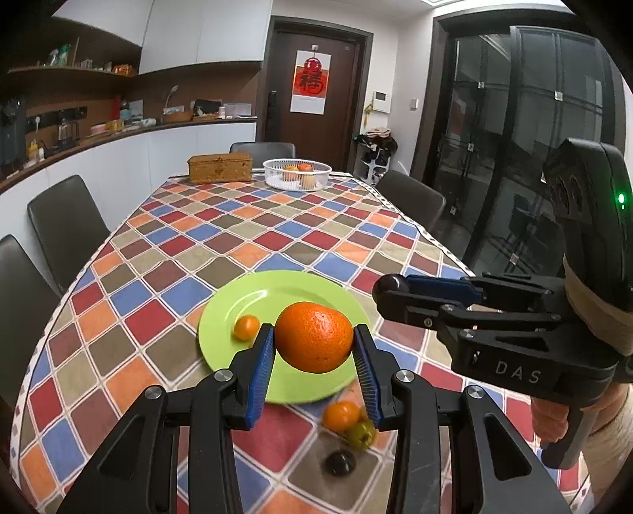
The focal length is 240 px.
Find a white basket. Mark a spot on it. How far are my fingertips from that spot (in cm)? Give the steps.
Where the fingertips would meet: pixel (313, 332), depth ≈ 13.1 cm
White basket: pixel (289, 181), depth ≈ 81.3 cm
Forward = object depth - fingertip depth = 81.3 - 13.1 = 68.2 cm
Right of the fingertips ≈ -8.7 cm
Down from the fingertips ≈ -34.1 cm
Total distance = √(forward² + right² + down²) = √(68.2² + (-8.7)² + (-34.1)²) = 76.7 cm
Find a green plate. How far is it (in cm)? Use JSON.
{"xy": [262, 295], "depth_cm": 35.5}
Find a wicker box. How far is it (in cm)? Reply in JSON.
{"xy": [216, 167], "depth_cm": 81.4}
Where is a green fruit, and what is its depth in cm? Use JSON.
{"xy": [361, 436], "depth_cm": 18.5}
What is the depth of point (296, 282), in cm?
37.9
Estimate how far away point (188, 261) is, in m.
0.417
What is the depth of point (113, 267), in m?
0.370
